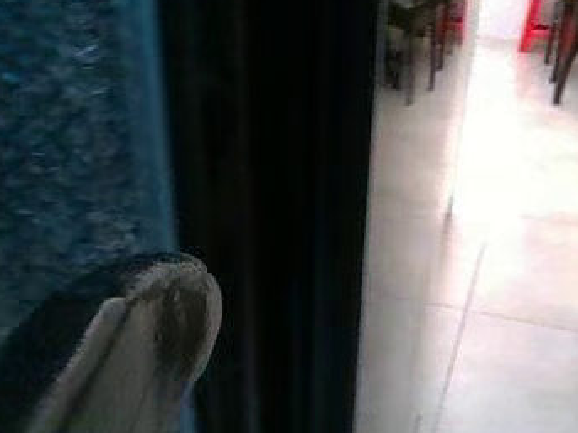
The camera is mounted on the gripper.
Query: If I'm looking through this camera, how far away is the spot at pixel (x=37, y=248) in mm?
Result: Depth: 279 mm.
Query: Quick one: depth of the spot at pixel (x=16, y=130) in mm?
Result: Its depth is about 255 mm.
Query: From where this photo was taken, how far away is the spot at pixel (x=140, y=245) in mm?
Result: Roughly 274 mm.
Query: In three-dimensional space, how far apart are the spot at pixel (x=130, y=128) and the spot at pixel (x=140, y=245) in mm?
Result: 48 mm or so.
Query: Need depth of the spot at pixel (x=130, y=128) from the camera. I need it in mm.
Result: 251 mm, roughly.
